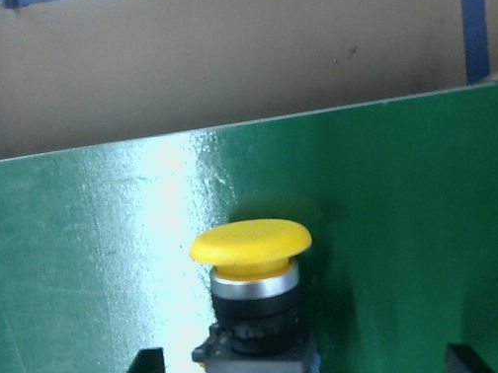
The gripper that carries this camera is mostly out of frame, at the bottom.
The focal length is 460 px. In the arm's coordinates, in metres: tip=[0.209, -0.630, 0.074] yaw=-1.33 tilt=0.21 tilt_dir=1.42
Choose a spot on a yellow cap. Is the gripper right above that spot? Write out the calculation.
Yellow cap: at (253, 250)
Spot straight below the gripper: (301, 356)
Offset right in the picture ≈ -0.013 m
Offset up in the picture ≈ 0.040 m
Picture right, in the arm's axes = (cos(yaw), sin(yaw)) = (cos(-1.33), sin(-1.33)) = (0.238, -0.971)
Picture up, in the arm's axes = (-sin(yaw), cos(yaw)) = (0.971, 0.238)
Move = offset right × picture right + offset up × picture up = -0.013 × (0.238, -0.971) + 0.040 × (0.971, 0.238) = (0.036, 0.022) m
New position = tip + move = (0.209, -0.630) + (0.036, 0.022) = (0.245, -0.608) m
Length of the move = √(0.036² + 0.022²) = 0.042 m
Lined up (within 0.02 m)? 0.042 ≥ 0.02, so no
